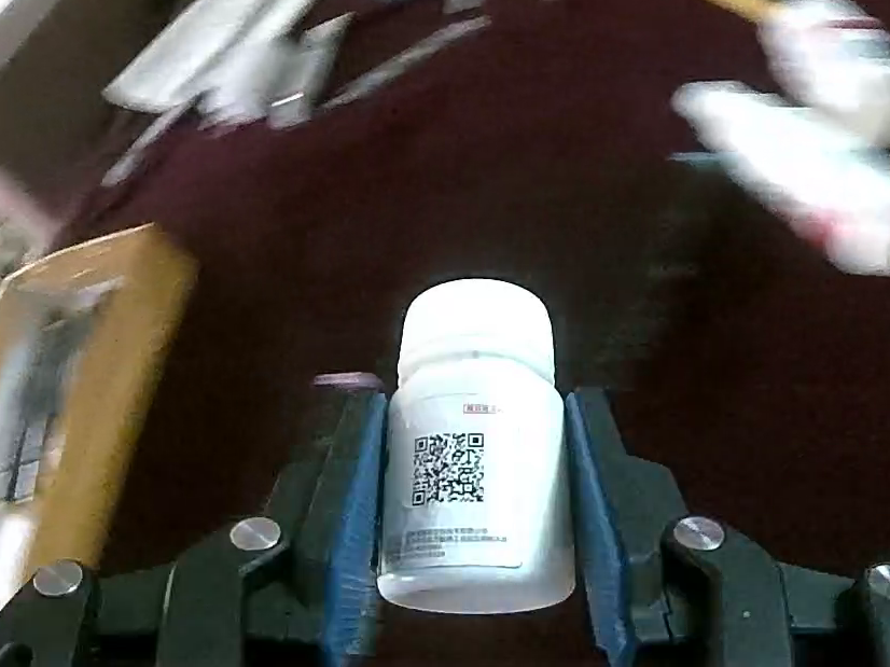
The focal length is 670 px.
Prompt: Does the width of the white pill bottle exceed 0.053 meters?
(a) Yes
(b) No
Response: b

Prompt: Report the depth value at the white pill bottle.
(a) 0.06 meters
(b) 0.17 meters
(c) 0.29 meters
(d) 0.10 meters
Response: d

